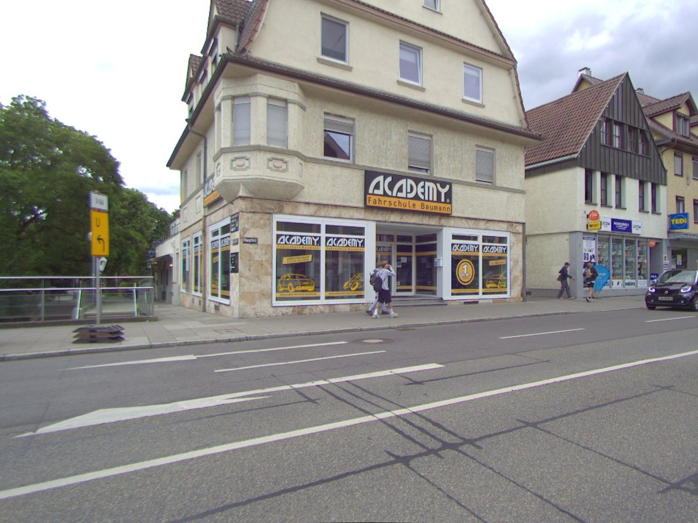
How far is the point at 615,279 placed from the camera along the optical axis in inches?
889

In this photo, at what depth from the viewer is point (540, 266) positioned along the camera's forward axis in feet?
73.4

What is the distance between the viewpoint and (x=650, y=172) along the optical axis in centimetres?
2429

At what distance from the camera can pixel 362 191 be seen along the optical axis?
14923mm

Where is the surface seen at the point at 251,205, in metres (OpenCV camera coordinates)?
(-2.91, -1.59, 12.96)

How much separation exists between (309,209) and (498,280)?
9.26 meters

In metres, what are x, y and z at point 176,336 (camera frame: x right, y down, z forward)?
(-3.62, 1.51, 9.21)

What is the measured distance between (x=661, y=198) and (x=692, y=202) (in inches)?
177

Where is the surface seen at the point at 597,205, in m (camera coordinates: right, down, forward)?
(12.79, -2.76, 21.60)

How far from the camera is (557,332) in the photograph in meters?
9.31

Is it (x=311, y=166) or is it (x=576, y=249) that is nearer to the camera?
(x=311, y=166)

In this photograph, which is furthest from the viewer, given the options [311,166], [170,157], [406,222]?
[170,157]

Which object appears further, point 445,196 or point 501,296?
point 501,296

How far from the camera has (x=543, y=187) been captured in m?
22.2

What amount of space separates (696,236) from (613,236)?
6.77 m

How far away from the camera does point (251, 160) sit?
41.7 feet

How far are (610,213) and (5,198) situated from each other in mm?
35391

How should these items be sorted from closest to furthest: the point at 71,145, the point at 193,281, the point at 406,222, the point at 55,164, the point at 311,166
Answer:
the point at 311,166, the point at 406,222, the point at 193,281, the point at 55,164, the point at 71,145

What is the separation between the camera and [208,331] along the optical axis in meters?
9.92

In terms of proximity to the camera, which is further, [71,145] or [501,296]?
[71,145]

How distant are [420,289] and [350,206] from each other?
5.68m

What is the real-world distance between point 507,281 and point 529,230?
19.5ft

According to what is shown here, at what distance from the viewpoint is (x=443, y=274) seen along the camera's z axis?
16.6m
